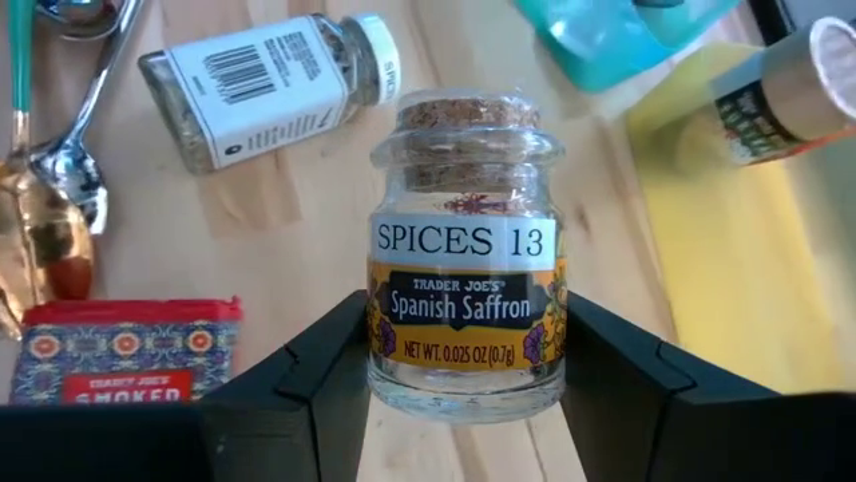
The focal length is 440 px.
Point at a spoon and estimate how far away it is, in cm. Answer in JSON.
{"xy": [63, 162], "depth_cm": 17.7}
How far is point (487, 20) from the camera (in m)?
0.290
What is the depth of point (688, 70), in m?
0.262
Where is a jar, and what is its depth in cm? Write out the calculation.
Location: (468, 295)
Edges: (467, 91), (467, 422)
Apparent size = 422 - 91 = 331 px
True size ≈ 5.8 cm
Depth = focal length · true size / apparent size = 440 · 5.8 / 331 = 7.7 cm
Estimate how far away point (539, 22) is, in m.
0.296
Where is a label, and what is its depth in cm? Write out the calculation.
Location: (260, 75)
Edges: (193, 109), (334, 59)
Apparent size = √((334 - 193)² + (109 - 59)²) = 150 px
True size ≈ 6.4 cm
Depth = focal length · true size / apparent size = 440 · 6.4 / 150 = 18.8 cm
